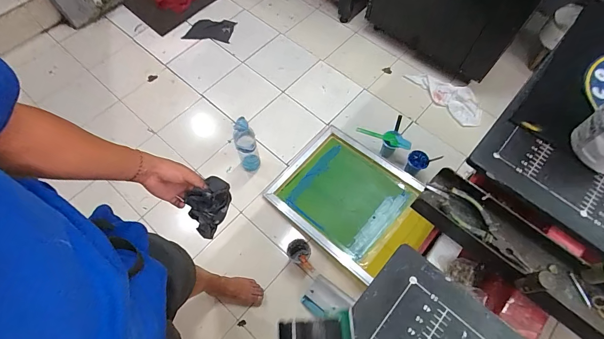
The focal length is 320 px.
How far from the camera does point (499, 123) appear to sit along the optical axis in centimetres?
62.0

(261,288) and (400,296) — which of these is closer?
(400,296)

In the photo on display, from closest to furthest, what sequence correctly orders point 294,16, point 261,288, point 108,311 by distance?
1. point 108,311
2. point 261,288
3. point 294,16

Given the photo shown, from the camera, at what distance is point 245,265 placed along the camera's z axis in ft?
4.47

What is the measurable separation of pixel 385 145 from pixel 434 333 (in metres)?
1.12

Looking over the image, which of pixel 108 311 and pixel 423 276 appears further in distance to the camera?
pixel 423 276

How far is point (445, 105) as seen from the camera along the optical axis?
172.1 cm

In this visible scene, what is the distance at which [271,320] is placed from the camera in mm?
1257

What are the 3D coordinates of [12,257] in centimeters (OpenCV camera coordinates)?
(-23.2, 7.0, 25.7)

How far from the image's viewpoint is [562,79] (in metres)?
0.61

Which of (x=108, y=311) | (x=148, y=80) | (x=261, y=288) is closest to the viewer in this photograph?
(x=108, y=311)

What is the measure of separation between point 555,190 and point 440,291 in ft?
0.93

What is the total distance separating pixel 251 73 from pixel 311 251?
1.12 metres

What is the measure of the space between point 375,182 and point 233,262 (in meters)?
0.72

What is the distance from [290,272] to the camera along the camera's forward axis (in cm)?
134.2

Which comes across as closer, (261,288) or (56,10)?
(261,288)

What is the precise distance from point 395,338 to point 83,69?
235.4 cm

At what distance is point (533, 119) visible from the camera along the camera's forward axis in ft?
2.04

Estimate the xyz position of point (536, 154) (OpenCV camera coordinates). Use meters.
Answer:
(0.424, -0.027, 0.582)

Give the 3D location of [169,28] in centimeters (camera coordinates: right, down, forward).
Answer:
(-93.0, -99.0, 225.8)

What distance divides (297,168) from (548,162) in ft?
3.56

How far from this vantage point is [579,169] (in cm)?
57.0

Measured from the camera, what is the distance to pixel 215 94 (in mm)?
1897
